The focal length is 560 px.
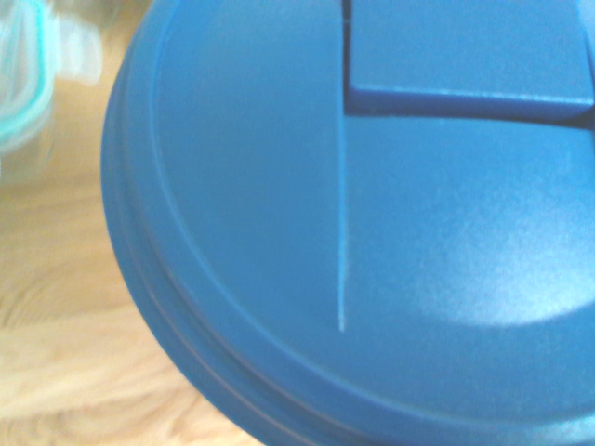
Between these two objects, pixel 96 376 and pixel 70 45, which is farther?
pixel 70 45

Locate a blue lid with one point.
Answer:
(372, 231)

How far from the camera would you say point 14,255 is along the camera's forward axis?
336mm

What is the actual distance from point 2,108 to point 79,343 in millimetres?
165

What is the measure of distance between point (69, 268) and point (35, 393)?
72 millimetres

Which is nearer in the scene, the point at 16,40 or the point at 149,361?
the point at 149,361

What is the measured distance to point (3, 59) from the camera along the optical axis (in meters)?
0.377

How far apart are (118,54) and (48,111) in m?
0.067

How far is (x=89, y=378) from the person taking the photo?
30.6cm

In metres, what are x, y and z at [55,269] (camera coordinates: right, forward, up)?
(-0.143, 0.334, -0.031)

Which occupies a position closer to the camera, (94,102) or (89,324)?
(89,324)

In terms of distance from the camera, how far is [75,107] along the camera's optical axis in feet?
1.277

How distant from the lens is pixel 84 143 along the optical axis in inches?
14.83

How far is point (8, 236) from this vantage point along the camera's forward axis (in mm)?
341

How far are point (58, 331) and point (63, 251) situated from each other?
1.95 inches

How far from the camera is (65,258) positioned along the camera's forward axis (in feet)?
1.108

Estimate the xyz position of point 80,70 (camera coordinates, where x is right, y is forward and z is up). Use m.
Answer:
(-0.155, 0.403, 0.105)

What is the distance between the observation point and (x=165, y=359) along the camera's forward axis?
1.030ft
